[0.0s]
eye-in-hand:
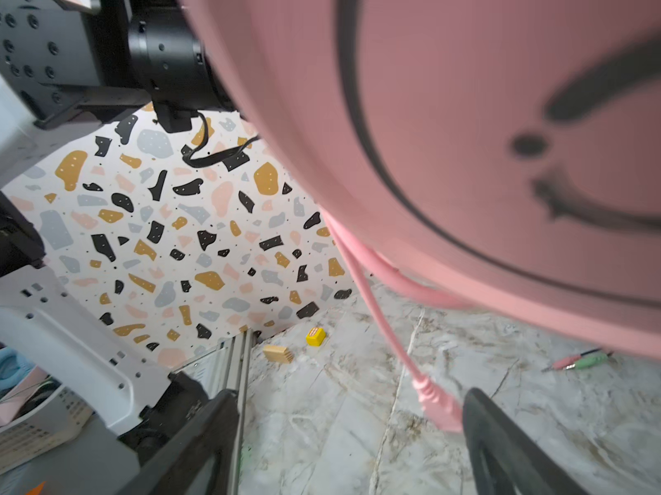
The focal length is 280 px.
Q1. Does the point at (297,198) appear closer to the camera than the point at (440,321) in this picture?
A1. Nope

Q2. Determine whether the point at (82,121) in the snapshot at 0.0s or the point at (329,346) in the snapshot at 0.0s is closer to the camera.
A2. The point at (82,121) in the snapshot at 0.0s

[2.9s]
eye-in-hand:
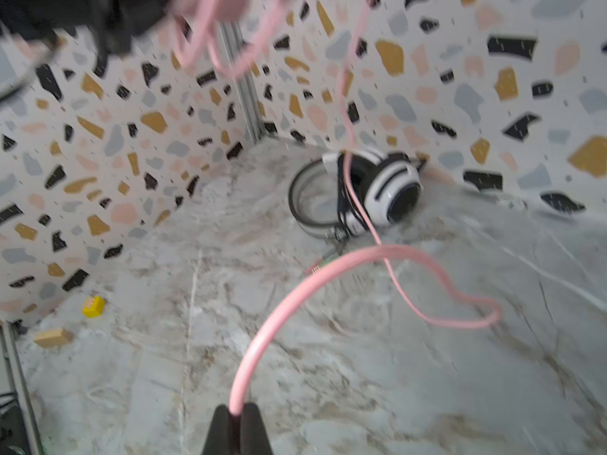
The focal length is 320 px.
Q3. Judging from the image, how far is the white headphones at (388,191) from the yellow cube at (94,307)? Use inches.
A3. About 20.9 inches

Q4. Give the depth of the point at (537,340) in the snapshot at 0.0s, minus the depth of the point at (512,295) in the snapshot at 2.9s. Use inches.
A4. -3.3 inches

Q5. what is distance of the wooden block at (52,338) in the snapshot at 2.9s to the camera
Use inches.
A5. About 18.8 inches

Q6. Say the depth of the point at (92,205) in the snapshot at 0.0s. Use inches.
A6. About 23.0 inches

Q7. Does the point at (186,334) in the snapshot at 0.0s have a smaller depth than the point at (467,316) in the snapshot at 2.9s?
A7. Nope

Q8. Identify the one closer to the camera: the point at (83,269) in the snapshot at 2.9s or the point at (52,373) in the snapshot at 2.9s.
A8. The point at (52,373) in the snapshot at 2.9s

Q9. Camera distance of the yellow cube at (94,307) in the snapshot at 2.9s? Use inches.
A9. About 20.4 inches

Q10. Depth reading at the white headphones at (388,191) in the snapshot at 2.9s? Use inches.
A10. About 20.0 inches

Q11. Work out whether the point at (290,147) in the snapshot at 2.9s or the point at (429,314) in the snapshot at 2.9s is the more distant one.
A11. The point at (290,147) in the snapshot at 2.9s

